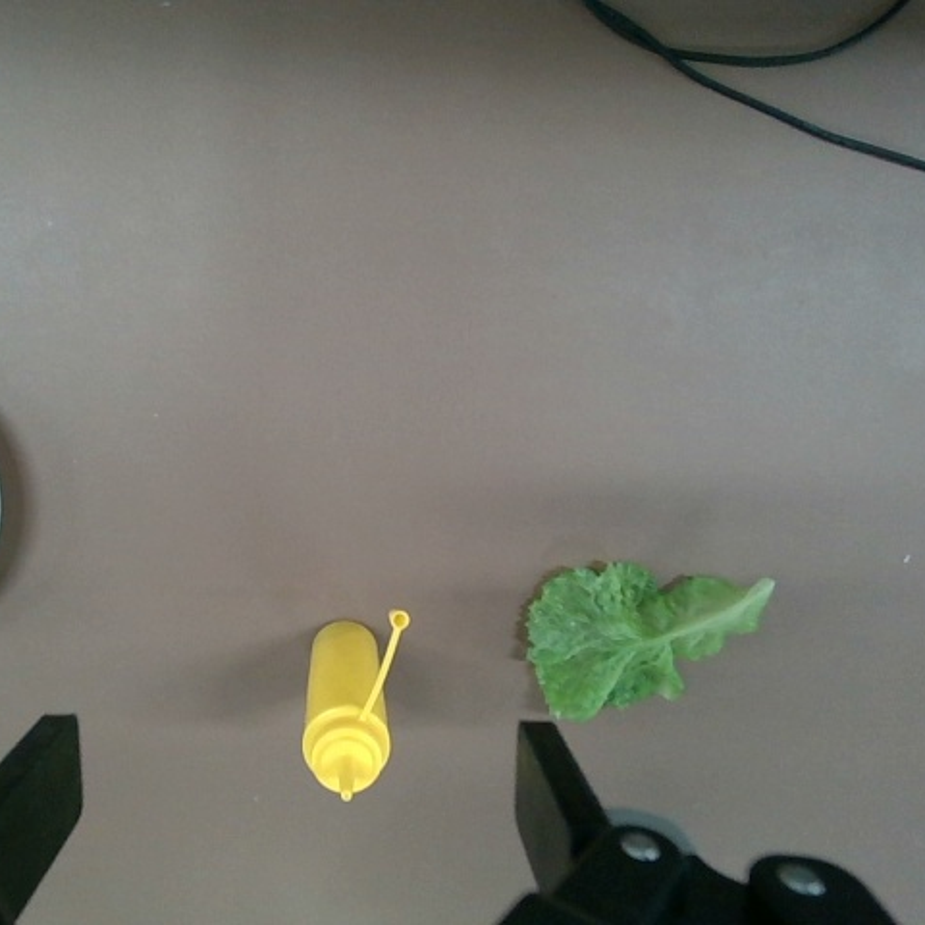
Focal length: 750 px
**Question:** If you edit the photo so the lettuce leaf and the yellow squeeze bottle near column 345, row 740 trade places, would the yellow squeeze bottle near column 345, row 740 then be on the right or left of the lettuce leaf?
**Answer:** right

**Question:** After a horizontal flip (left swapped with right), which half of the image would the lettuce leaf be in, right or left?
**Answer:** left

